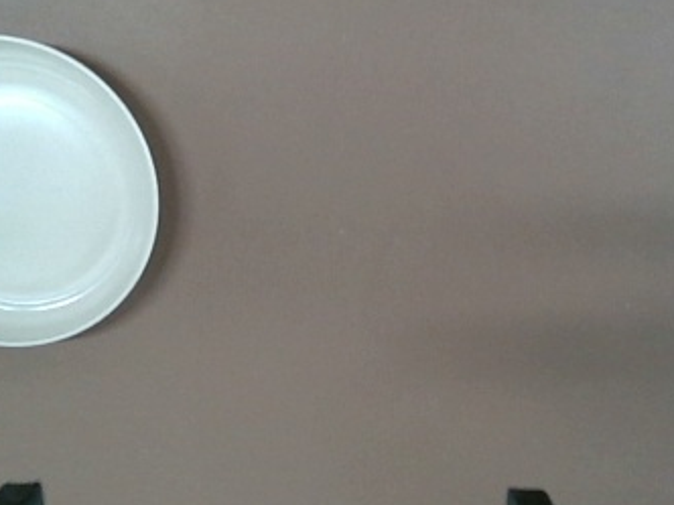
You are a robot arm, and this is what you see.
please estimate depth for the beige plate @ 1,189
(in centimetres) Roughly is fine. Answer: 51 cm
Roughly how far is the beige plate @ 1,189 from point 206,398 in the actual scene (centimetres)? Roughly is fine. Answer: 19 cm
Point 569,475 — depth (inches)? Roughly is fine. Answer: 22 in
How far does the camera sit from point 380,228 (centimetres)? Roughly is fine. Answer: 51 cm
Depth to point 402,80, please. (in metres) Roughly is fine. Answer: 0.49 m
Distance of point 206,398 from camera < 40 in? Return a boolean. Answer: true
